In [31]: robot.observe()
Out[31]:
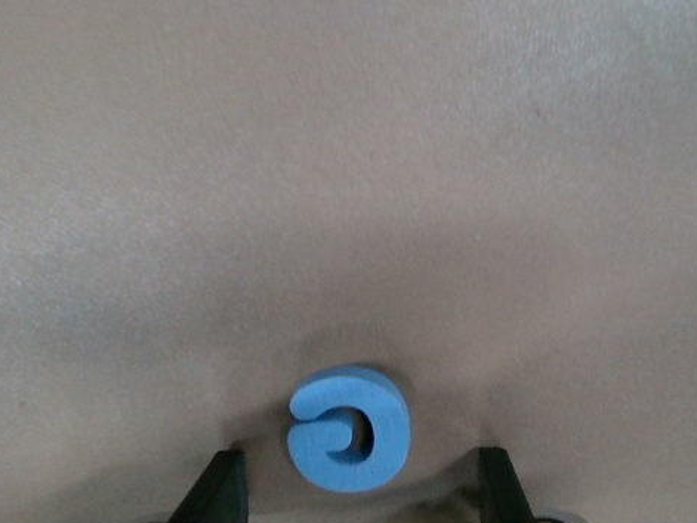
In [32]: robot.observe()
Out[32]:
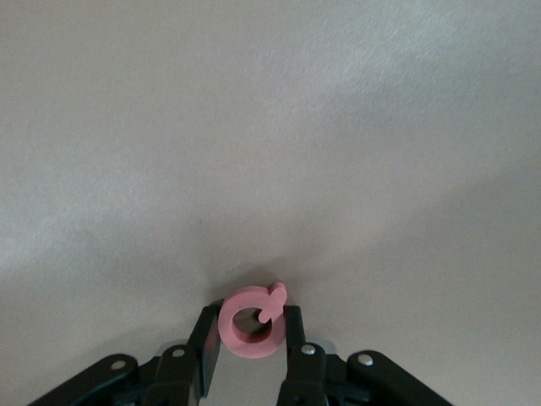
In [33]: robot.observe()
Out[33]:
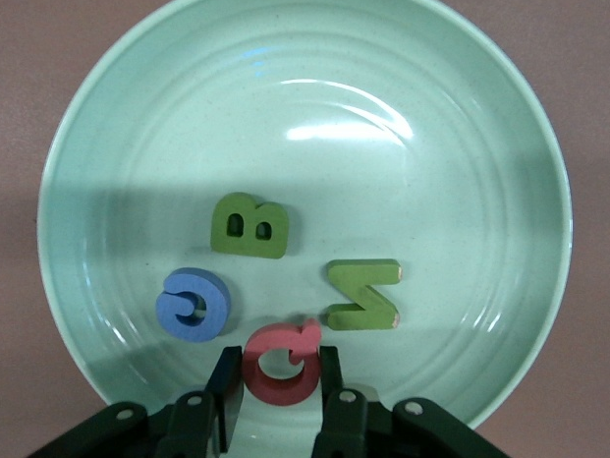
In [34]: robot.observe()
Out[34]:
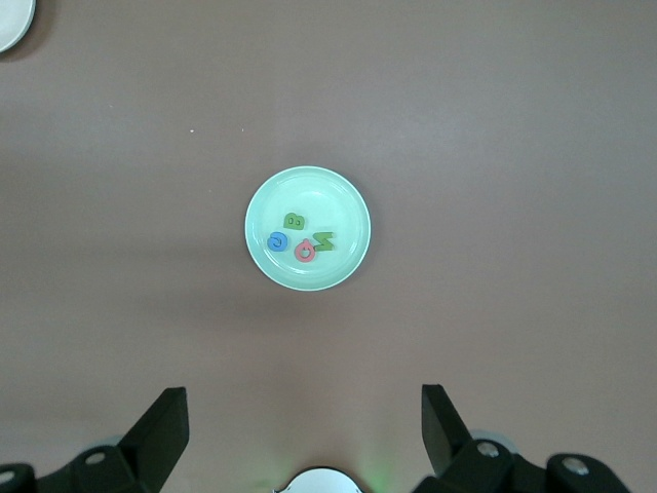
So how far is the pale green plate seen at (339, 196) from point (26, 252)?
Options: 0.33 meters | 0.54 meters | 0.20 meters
0.54 meters
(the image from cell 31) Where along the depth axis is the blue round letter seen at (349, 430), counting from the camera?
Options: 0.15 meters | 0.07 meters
0.15 meters
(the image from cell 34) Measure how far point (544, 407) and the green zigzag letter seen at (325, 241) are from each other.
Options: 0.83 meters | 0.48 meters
0.48 meters
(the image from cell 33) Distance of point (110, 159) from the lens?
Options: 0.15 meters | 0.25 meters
0.15 meters
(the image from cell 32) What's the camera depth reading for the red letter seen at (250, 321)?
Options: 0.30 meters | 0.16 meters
0.16 meters
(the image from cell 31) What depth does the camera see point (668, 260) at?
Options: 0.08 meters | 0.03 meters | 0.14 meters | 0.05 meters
0.14 meters
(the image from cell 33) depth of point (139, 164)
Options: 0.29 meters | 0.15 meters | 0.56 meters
0.15 meters
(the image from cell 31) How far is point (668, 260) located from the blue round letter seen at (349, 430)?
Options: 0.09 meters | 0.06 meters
0.09 meters
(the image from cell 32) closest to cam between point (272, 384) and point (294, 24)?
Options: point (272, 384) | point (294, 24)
point (294, 24)
